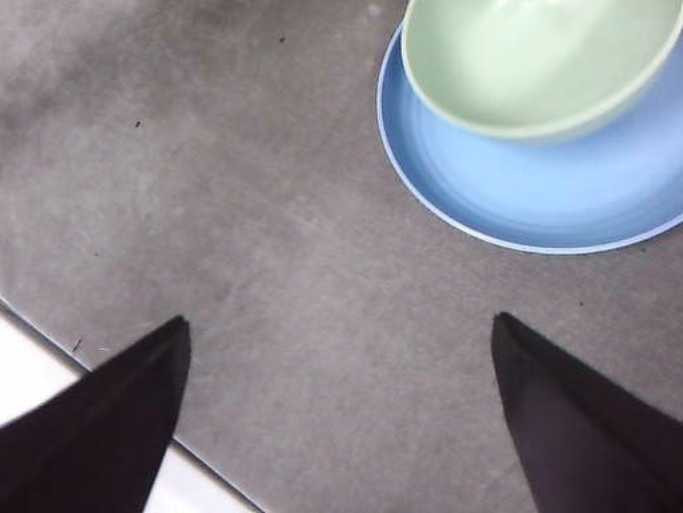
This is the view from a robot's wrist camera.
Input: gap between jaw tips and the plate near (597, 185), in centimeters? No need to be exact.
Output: I'd put it at 25 centimeters.
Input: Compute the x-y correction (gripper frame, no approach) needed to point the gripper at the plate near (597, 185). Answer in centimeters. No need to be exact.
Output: Shift 14 centimeters right and 4 centimeters down.
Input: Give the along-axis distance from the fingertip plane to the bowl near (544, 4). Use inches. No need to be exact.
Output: Still 10 inches.
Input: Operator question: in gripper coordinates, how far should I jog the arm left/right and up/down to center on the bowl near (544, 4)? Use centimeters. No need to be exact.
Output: The gripper should go 12 centimeters right and 5 centimeters up.
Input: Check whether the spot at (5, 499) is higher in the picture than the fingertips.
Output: No.
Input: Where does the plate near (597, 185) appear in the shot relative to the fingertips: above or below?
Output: The plate near (597, 185) appears above the fingertips in the shot.
